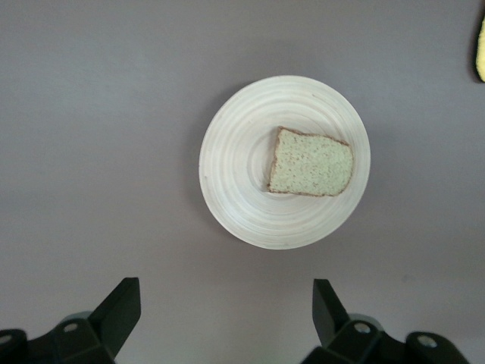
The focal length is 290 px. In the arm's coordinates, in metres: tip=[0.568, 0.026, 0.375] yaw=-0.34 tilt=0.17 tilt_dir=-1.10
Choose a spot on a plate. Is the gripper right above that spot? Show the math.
Plate: pixel (234, 167)
Spot straight below the gripper: (213, 180)
Error right in the image ≈ 0.040 m
Error up in the image ≈ 0.019 m
Image right, in the arm's axes = (cos(yaw), sin(yaw)) = (cos(-0.34), sin(-0.34)) = (0.943, -0.333)
Image up, in the arm's axes = (-sin(yaw), cos(yaw)) = (0.333, 0.943)
Move = error right · image right + error up · image up = 0.040 · (0.943, -0.333) + 0.019 · (0.333, 0.943) = (0.044, 0.005) m
Goal = tip + move = (0.568, 0.026) + (0.044, 0.005) = (0.612, 0.031) m
Length of the move = √(0.044² + 0.005²) = 0.044 m
Lined up (within 0.02 m)? 0.044 ≥ 0.02, so no
